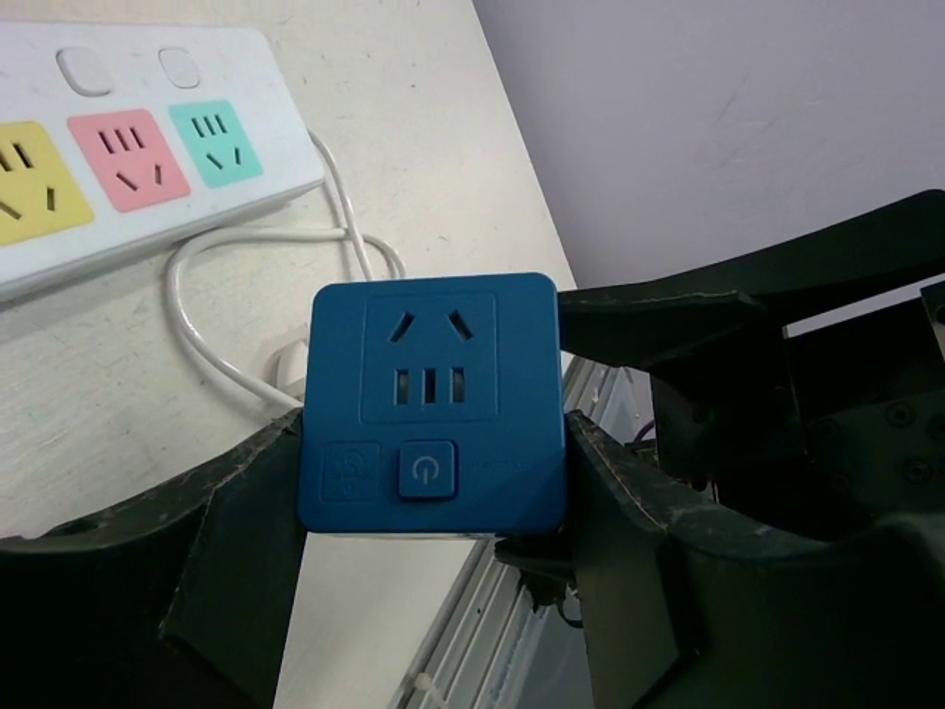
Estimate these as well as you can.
### Tell me the width of the blue cube plug near x=434, y=421 in the real world. Answer in inches.
From the image, the width of the blue cube plug near x=434, y=421 is estimated at 2 inches.

### Out of the blue cube plug near x=434, y=421 and the power strip near x=149, y=136, which one is the farther away?
Between the power strip near x=149, y=136 and the blue cube plug near x=434, y=421, the one that lies farther from the camera is the power strip.

